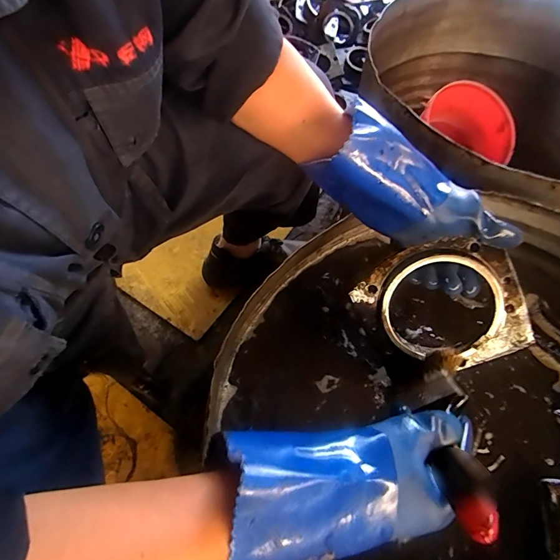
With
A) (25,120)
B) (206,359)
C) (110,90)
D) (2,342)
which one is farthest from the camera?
(206,359)

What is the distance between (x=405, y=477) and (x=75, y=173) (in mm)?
295

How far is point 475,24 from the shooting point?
2.590ft

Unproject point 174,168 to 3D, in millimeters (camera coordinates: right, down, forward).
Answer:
(-121, -128, 412)

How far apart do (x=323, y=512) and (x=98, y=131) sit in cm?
29.6

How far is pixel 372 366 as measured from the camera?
45.1cm

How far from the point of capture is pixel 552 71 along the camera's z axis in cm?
80.0

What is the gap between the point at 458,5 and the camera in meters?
0.753

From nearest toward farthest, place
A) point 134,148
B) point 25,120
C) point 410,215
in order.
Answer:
1. point 25,120
2. point 134,148
3. point 410,215

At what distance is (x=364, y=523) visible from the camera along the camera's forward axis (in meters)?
0.231

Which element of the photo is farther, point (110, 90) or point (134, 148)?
point (134, 148)

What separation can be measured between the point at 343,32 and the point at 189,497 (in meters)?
1.389

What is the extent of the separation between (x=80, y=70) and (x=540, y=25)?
0.951m

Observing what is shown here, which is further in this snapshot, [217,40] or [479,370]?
[479,370]

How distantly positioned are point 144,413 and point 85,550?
55.4 cm

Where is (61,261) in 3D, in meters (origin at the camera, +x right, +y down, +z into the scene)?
(-0.139, -0.012, 0.229)

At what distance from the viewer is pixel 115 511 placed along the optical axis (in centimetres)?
19.4

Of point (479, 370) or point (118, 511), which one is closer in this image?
point (118, 511)

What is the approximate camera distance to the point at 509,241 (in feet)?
1.088

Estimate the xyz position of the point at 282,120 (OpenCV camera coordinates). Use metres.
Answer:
(0.003, -0.151, 0.339)

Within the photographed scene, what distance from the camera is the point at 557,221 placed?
1.506 ft

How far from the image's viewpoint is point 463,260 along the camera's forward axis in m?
0.352

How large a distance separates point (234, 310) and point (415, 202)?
0.531m
